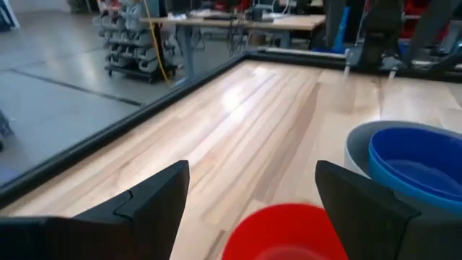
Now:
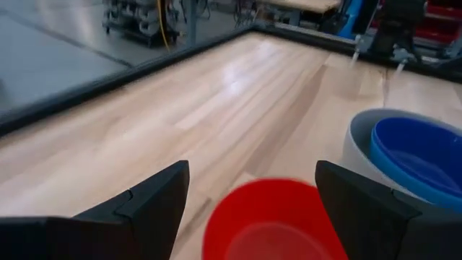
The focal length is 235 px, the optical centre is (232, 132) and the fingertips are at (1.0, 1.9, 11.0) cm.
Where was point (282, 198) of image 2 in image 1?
[292, 222]
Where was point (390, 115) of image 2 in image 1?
[384, 126]
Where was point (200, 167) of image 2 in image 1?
[210, 200]
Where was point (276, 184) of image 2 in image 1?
[285, 209]
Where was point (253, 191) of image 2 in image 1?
[264, 217]
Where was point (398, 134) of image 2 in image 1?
[395, 144]
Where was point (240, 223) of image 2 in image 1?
[255, 250]
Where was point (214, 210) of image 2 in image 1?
[229, 239]
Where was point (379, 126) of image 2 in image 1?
[375, 139]
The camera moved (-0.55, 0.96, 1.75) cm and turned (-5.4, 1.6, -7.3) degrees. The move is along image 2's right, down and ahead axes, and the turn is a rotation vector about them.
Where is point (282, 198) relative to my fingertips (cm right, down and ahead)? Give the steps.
Same point in image 1: (292, 222)
Lens distortion: small
Without the rotation = (292, 222) rotated by (5.4, -1.6, 7.3) degrees = (273, 203)
Disparity in x = 273 - 282 = -9 px, too small to triangulate
Depth ≈ 19.9 cm
Right of the camera = (x - centre x) × depth / focal length = (282 - 232) × 19.9 / 235 = 4.2 cm
Down from the camera = (y - centre y) × depth / focal length = (198 - 132) × 19.9 / 235 = 5.6 cm
Offset = (right, down, depth) - fingertips = (4.2, 5.6, 19.9) - (1.0, 1.9, 11.0) = (3.2, 3.7, 8.9) cm
Between the fingers? no
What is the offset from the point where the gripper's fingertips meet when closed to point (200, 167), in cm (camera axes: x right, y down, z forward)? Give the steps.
Same point in image 1: (210, 200)
Lens distortion: small
Without the rotation = (210, 200) rotated by (5.4, -1.6, 7.3) degrees = (197, 173)
Disparity in y = 173 - 167 = 6 px, too small to triangulate
Depth ≈ 26.0 cm
Right of the camera = (x - centre x) × depth / focal length = (200 - 232) × 26.0 / 235 = -3.5 cm
Down from the camera = (y - centre y) × depth / focal length = (167 - 132) × 26.0 / 235 = 3.9 cm
Offset = (right, down, depth) - fingertips = (-3.5, 3.9, 26.0) - (1.0, 1.9, 11.0) = (-4.5, 2.0, 15.0) cm
Between the fingers? no
